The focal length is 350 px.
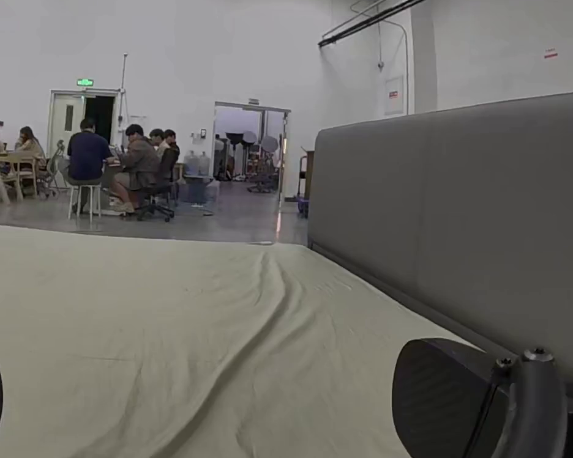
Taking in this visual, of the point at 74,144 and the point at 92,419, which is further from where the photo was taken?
the point at 74,144

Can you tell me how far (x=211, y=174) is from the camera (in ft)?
22.786

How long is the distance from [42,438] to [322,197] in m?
1.286

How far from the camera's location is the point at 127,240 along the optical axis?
4.306ft

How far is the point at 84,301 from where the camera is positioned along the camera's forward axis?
704 mm

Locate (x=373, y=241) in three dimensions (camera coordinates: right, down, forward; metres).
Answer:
(0.278, 0.045, 1.104)

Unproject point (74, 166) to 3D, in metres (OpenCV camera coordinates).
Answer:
(-2.383, -0.675, 3.383)

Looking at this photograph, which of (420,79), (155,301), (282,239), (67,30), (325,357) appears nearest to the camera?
(325,357)

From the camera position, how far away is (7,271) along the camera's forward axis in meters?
0.730

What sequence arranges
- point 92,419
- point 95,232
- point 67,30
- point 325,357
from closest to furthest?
1. point 92,419
2. point 325,357
3. point 95,232
4. point 67,30

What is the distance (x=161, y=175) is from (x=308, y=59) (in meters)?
5.207

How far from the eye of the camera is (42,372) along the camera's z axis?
1.383ft

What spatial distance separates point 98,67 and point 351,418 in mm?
7483

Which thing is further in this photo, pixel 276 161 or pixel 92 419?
pixel 276 161

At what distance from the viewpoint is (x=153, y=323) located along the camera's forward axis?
67.4 centimetres

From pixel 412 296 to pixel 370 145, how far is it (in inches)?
19.61

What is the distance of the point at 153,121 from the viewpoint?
21.389ft

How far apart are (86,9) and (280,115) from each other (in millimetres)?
5070

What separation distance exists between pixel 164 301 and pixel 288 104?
7448mm

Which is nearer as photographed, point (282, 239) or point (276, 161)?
point (282, 239)

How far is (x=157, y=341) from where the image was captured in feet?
2.008

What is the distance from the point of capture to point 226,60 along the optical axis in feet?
22.453

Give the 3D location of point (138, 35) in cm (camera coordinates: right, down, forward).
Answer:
(-295.0, -403.3, 598.4)
